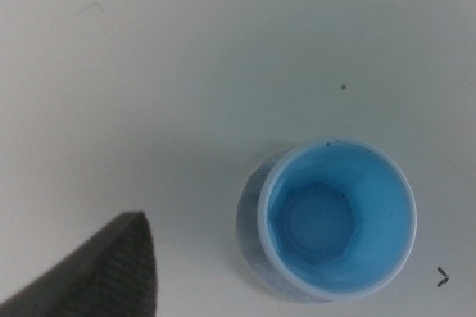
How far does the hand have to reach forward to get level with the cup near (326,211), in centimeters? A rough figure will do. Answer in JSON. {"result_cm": 18}
